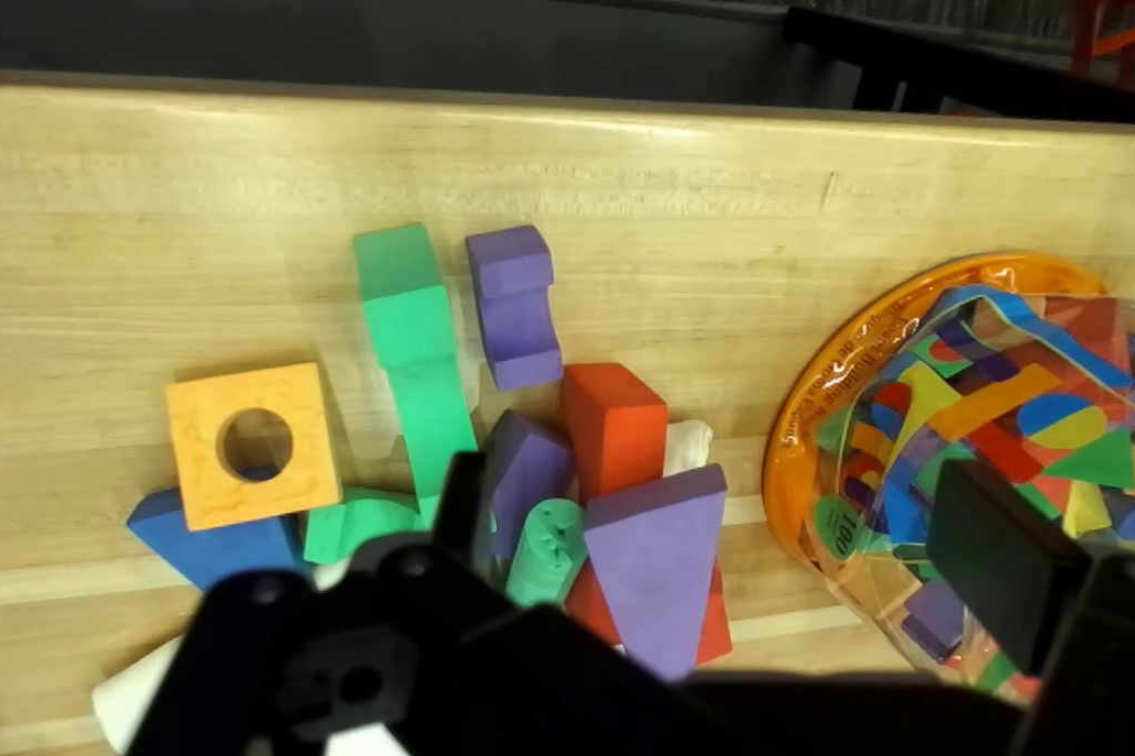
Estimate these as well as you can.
The real width of the yellow block @ [226, 499] is roughly 2.9 inches.
The yellow block @ [226, 499] appears at a camera distance of 15.9 inches.
